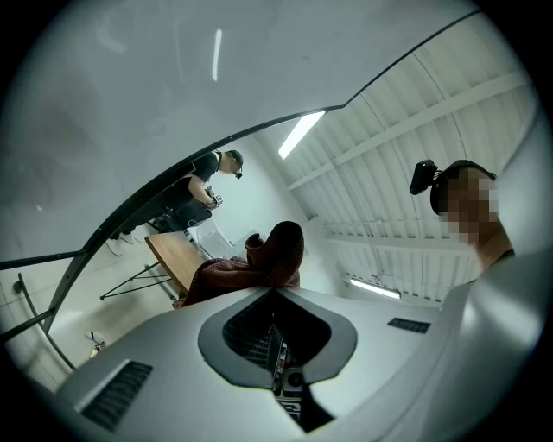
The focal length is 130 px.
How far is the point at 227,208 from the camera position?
2492 mm

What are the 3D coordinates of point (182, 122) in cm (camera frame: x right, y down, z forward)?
(-12.7, -13.4, 13.7)

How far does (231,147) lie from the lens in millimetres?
2527

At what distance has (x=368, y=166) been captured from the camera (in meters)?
1.414

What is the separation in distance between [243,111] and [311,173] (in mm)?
2194

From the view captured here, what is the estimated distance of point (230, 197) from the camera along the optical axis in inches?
99.10

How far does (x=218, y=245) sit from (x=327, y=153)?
6.267 ft

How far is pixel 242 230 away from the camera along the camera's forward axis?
8.350 ft

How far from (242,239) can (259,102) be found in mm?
2347

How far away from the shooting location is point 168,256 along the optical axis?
60.6cm

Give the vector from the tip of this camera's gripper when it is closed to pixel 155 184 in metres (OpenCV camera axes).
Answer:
(-0.231, -0.116, 0.082)

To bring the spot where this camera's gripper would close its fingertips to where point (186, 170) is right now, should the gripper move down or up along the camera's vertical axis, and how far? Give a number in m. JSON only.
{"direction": "up", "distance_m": 0.148}

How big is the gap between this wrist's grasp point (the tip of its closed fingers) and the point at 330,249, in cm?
337.0

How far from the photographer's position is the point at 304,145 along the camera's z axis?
6.844ft

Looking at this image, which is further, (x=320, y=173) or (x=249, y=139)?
(x=249, y=139)

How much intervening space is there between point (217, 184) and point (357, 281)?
3567mm

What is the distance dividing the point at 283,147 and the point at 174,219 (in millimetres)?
2152

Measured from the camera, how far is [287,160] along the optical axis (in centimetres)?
267.8

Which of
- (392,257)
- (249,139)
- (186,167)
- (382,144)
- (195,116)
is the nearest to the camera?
(195,116)

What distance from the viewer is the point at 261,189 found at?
2726mm

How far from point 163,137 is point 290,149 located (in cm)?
203.2

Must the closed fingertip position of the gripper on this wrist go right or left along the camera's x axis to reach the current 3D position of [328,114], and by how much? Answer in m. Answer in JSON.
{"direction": "right", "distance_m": 0.720}

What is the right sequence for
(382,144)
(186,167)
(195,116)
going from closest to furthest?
(195,116) → (186,167) → (382,144)

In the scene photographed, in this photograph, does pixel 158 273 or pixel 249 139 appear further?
pixel 249 139

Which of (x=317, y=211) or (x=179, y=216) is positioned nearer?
(x=179, y=216)

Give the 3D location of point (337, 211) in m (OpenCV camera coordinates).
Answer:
(1.244, -0.113, 2.405)

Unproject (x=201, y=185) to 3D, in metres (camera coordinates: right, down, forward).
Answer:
(-0.529, -0.240, 0.881)
